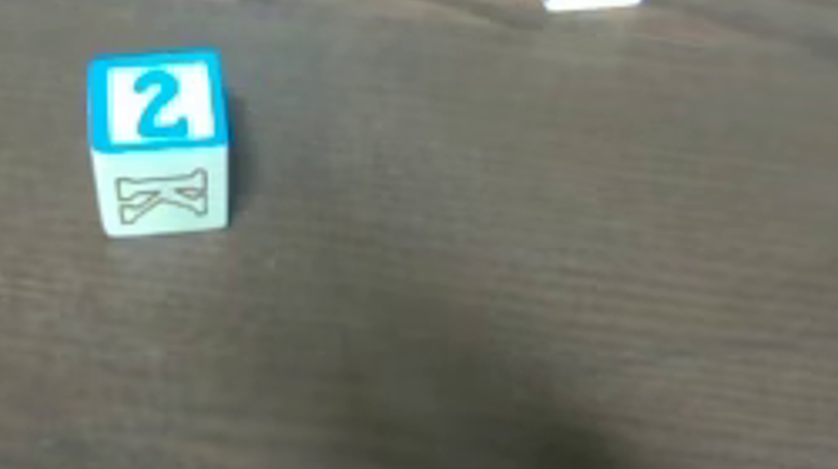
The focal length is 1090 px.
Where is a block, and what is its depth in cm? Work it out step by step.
Location: (159, 122)
Opposite edges: (154, 56), (164, 233)
Size in pixels = √((164 - 154)² + (233 - 56)²) = 177 px
True size ≈ 4.1 cm
Depth = focal length × true size / size in pixels = 1090 × 4.1 / 177 = 25.2 cm
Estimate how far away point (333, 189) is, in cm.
26.8
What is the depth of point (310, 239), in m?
0.258
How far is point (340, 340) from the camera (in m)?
0.242
